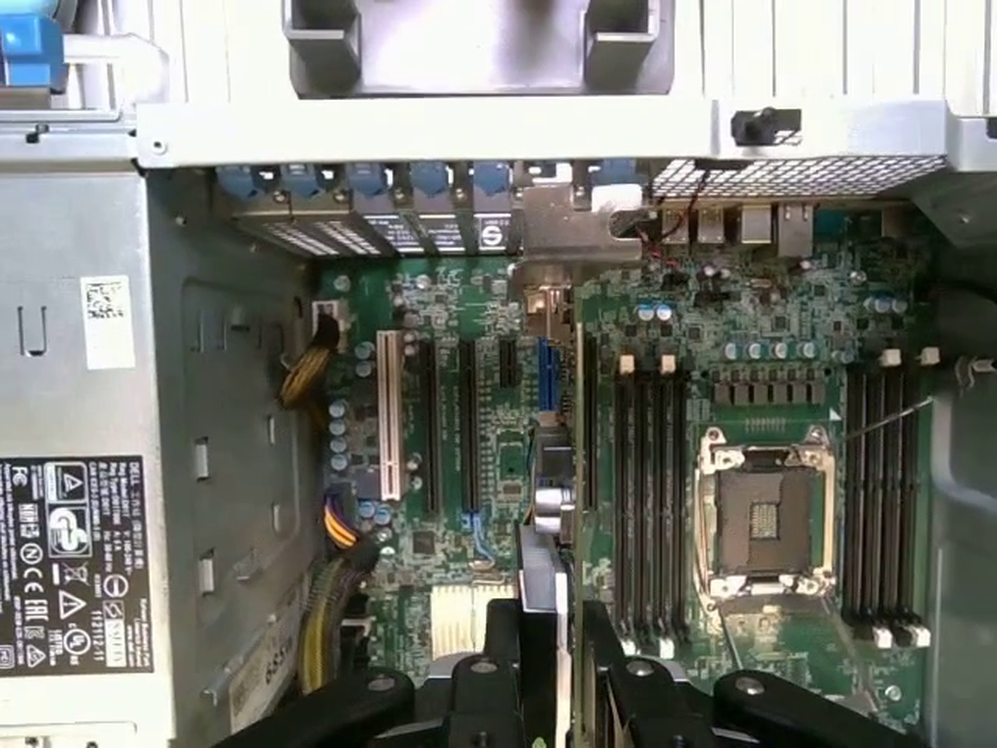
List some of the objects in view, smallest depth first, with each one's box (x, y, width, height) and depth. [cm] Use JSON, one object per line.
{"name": "open metal computer case", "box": [0, 0, 997, 748], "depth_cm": 18.5}
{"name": "green computer motherboard", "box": [318, 212, 615, 517], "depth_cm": 31.4}

